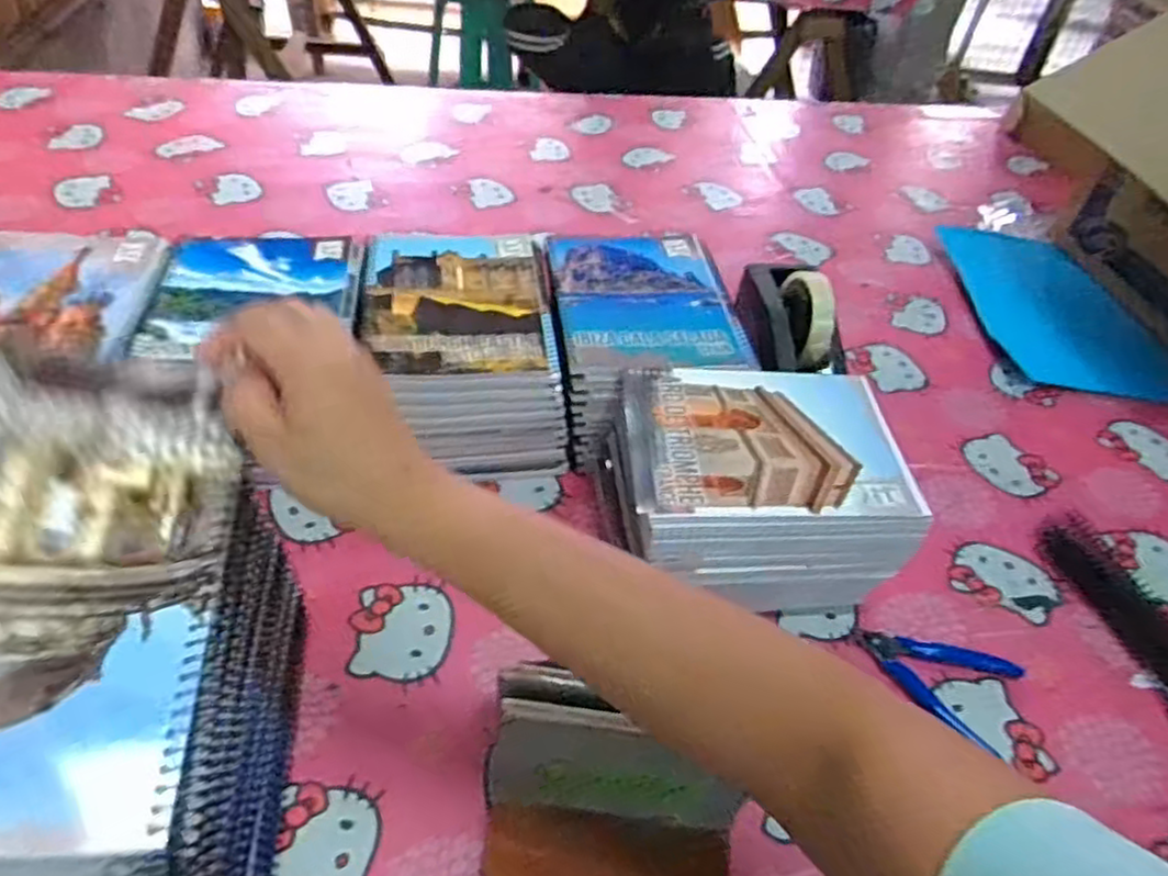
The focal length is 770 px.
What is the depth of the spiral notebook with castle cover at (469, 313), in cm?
66.3
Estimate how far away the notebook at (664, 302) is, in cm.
68.9
